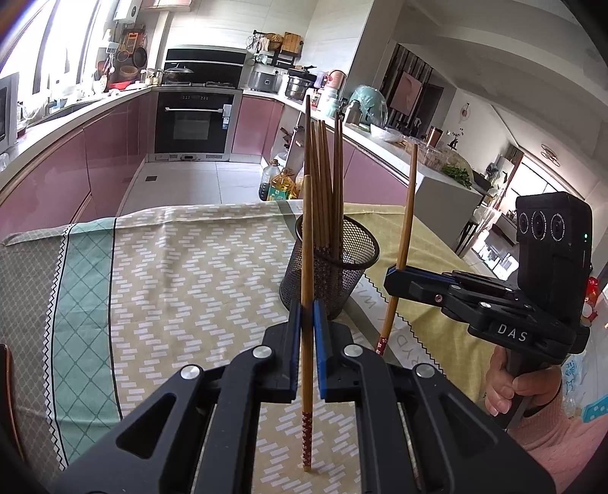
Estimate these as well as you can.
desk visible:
YES
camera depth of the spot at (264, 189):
179.6 centimeters
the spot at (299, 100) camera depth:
179.2 centimeters
